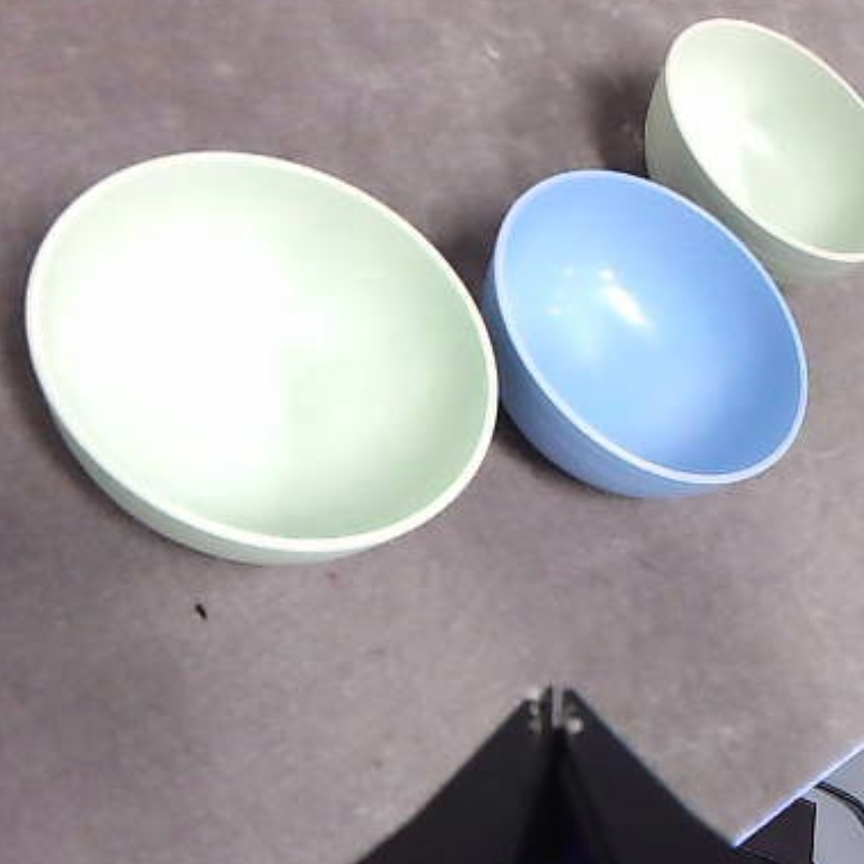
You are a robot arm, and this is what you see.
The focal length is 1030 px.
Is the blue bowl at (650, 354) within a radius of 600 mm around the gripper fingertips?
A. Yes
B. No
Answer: A
